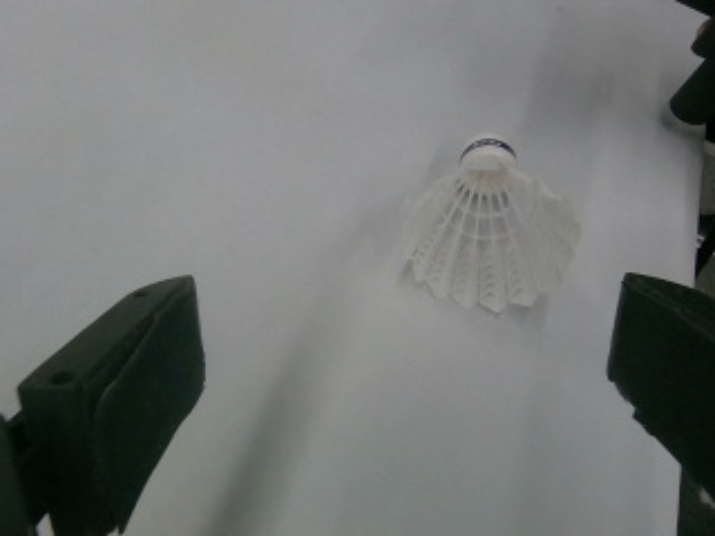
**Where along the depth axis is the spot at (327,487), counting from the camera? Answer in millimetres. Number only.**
154

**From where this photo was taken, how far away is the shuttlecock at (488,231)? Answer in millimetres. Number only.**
221

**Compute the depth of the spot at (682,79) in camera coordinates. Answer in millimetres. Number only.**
316

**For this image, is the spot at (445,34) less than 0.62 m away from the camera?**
yes

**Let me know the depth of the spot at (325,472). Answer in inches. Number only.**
6.1

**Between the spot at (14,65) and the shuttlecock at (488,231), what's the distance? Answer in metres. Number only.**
0.221

